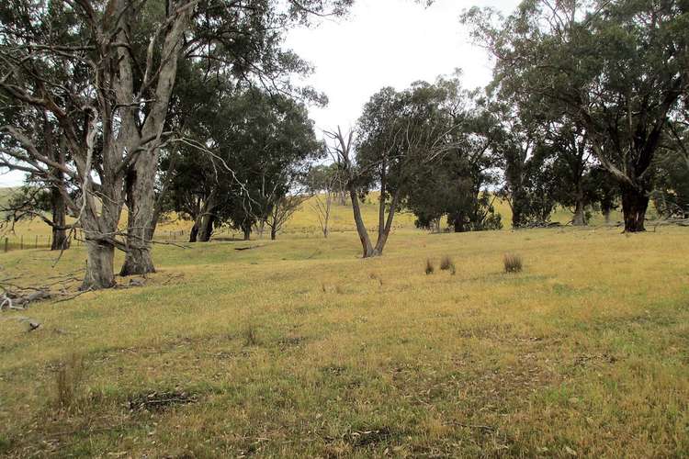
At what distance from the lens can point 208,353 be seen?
6457mm

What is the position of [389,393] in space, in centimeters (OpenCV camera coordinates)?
(46, 167, 464)

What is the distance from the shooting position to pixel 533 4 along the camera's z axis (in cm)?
2423

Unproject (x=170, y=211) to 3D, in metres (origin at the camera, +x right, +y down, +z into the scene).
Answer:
(-18.46, -1.90, 48.31)

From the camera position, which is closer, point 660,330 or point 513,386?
point 513,386

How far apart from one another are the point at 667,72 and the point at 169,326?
23.8m

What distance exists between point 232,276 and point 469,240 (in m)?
21.0

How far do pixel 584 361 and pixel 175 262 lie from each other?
1103 inches

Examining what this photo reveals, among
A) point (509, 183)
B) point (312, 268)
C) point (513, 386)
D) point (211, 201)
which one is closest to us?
point (513, 386)

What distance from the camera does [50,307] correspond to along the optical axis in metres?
11.9

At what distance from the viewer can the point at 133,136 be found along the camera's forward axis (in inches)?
647

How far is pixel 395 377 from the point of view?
5070 millimetres

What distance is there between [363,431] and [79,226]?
150 inches

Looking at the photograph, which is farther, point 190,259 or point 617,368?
point 190,259

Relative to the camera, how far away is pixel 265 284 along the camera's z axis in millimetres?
13188

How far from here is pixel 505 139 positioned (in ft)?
156

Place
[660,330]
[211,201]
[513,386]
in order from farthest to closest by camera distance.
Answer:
1. [211,201]
2. [660,330]
3. [513,386]

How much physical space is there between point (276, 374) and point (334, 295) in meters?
5.03

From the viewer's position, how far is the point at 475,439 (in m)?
3.65

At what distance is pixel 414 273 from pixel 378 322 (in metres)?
5.68

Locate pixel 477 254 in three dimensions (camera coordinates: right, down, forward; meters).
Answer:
(5.15, 0.98, 17.69)

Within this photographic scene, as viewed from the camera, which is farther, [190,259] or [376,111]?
[190,259]

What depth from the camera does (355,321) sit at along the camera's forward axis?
7684mm
